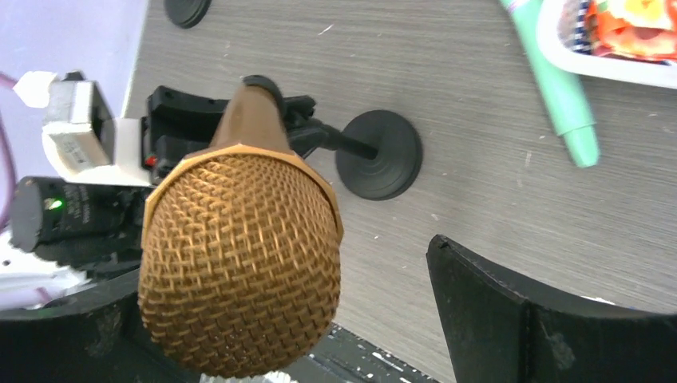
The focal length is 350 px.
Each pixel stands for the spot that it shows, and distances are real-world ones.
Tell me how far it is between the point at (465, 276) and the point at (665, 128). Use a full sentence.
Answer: The actual distance between the point at (465, 276) and the point at (665, 128) is close to 33.4 cm.
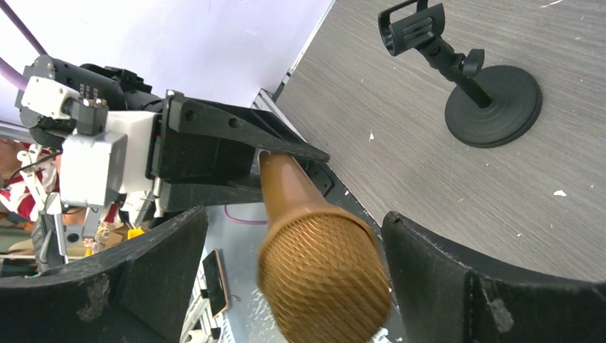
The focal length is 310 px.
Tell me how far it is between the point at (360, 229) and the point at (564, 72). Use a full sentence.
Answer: The actual distance between the point at (360, 229) and the point at (564, 72) is close to 40.7 cm.
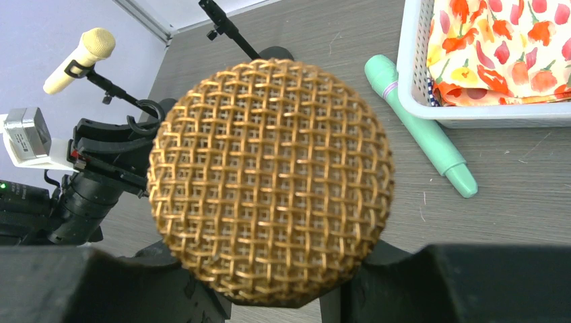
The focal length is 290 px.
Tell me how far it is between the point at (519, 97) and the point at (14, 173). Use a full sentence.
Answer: The actual distance between the point at (519, 97) and the point at (14, 173) is close to 91.1 cm.
